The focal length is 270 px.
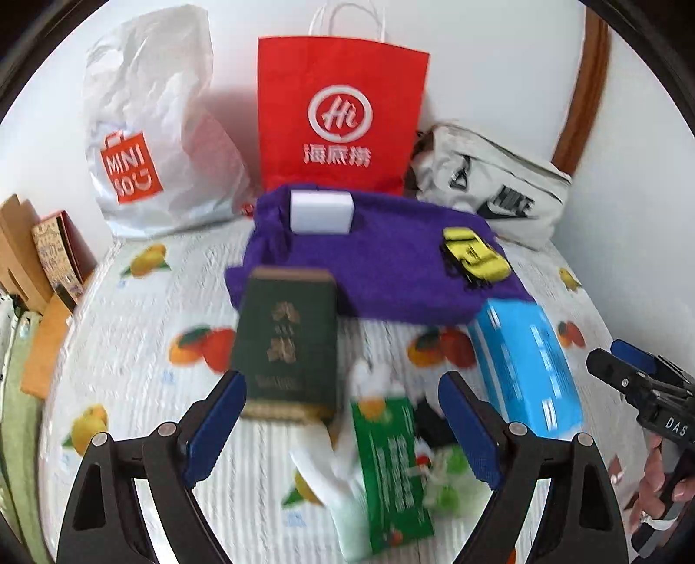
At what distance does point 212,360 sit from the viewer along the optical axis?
0.231 meters

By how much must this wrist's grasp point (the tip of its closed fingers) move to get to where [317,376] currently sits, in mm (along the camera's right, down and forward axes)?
(-17, 16, 43)

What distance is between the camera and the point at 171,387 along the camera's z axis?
0.677ft

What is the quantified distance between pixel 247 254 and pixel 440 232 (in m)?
0.290

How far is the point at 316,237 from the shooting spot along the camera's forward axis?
353 millimetres

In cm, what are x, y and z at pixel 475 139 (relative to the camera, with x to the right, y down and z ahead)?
(22.2, -27.1, 34.7)

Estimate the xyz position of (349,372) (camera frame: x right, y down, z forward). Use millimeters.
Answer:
(6, 66, 242)

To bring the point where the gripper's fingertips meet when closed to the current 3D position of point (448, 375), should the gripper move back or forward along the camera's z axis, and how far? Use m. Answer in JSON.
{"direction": "back", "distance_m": 0.029}

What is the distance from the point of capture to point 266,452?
188 millimetres

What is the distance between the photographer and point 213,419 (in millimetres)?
77

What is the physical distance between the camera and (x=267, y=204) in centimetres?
32.4

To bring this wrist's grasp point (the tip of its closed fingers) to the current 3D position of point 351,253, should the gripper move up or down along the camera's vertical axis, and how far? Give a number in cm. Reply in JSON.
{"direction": "up", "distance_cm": 9.7}

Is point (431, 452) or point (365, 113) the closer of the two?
point (431, 452)

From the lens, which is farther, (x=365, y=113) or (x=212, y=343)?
(x=365, y=113)

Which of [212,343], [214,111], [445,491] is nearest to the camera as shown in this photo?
[445,491]

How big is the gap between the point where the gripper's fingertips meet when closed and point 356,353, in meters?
0.128

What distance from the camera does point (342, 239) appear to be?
0.357m

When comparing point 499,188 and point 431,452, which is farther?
point 499,188

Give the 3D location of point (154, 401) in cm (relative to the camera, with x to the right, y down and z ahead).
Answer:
(-17.9, 9.5, 19.4)

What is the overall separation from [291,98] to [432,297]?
30.9cm

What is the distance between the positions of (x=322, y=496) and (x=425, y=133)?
1.770 feet

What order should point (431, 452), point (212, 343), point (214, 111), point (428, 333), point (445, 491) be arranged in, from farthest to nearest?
point (214, 111)
point (428, 333)
point (212, 343)
point (431, 452)
point (445, 491)

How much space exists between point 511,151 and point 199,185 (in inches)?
19.48

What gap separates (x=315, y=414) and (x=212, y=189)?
0.307 meters

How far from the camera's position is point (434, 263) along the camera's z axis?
1.147ft

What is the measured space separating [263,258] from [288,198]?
0.441ft

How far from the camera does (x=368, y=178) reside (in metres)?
0.377
